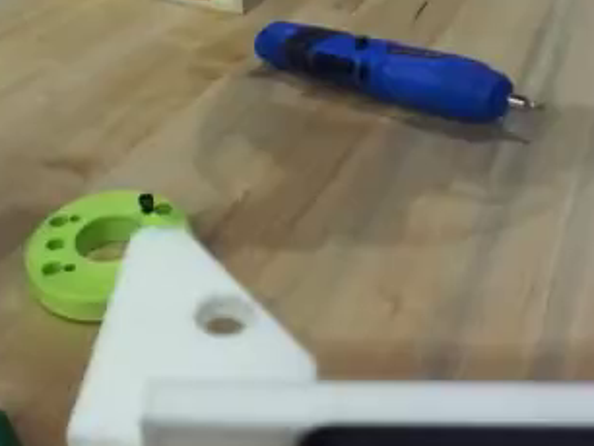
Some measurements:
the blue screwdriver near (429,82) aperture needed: 42 mm
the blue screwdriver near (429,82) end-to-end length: 227 mm
